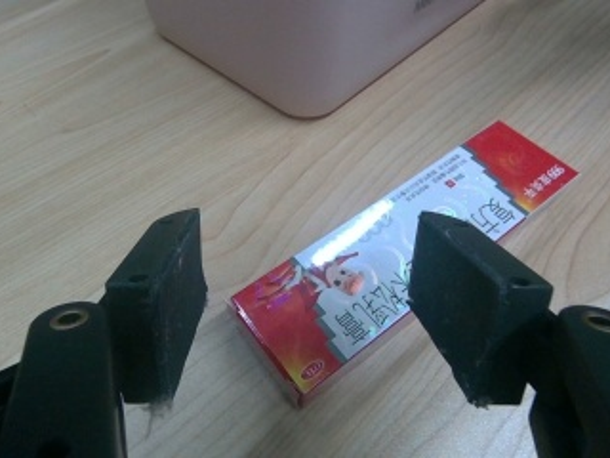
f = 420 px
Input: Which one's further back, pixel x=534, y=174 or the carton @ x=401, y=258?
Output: pixel x=534, y=174
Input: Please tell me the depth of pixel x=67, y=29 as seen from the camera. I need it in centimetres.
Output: 26.6 cm
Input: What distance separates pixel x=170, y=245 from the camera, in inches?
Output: 3.3 in
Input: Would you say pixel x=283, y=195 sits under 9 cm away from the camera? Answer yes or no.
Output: no
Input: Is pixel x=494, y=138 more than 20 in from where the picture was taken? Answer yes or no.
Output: no
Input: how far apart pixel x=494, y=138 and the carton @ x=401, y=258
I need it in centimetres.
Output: 7.5 cm
